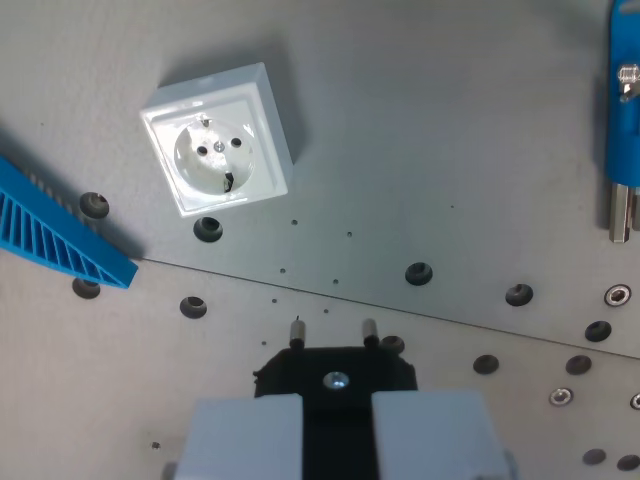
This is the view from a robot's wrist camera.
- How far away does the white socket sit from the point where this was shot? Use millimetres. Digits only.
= 326
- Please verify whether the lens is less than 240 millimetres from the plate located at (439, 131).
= No.
